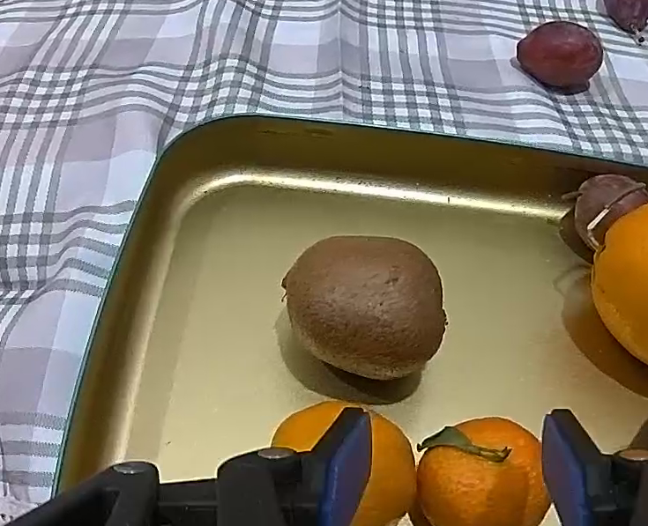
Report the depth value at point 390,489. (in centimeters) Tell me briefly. 18.6 centimetres.
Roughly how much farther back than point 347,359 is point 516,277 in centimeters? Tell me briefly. About 6.1 centimetres.
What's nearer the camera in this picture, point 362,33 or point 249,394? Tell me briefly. Point 249,394, by the look of it.
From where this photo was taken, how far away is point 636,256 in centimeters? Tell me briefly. I'd estimate 21.8 centimetres.
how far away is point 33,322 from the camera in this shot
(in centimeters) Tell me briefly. Point 33,322 sits about 24.4 centimetres away.
